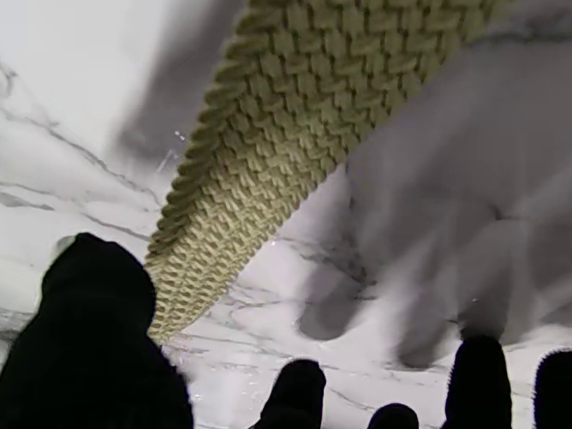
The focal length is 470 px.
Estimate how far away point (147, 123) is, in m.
0.106
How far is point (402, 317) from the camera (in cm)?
15.9
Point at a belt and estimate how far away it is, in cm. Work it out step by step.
Position in the image: (293, 111)
Endpoints: (240, 16), (363, 138)
Apparent span = √((363 − 240)² + (138 − 16)²) = 173 px
Physical span ≈ 2.7 cm
Distance from the camera = focal length × physical span ÷ apparent span = 470 × 2.7 ÷ 173 = 7.3 cm
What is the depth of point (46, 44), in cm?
9.3
